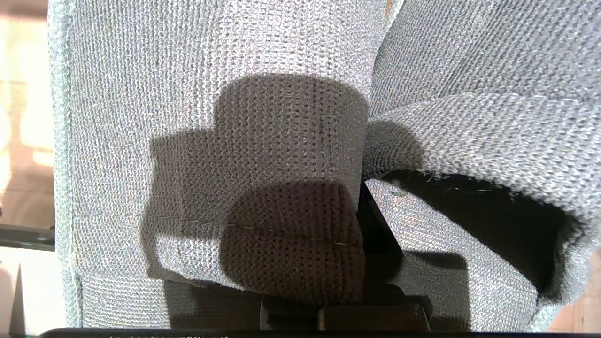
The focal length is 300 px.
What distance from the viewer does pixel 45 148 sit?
0.551 m

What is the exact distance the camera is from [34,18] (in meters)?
0.555

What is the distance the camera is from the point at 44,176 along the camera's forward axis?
0.550 meters

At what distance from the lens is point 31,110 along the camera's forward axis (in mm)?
551

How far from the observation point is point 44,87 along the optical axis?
554mm

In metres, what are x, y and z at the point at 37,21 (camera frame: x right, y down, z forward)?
(-0.487, -0.271, 0.555)

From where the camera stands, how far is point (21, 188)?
54.7 centimetres

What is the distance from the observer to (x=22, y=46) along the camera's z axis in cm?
55.3

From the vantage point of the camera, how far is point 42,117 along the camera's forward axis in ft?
1.814

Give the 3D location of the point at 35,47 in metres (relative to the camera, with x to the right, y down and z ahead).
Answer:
(-0.490, -0.224, 0.554)

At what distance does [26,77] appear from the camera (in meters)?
0.552
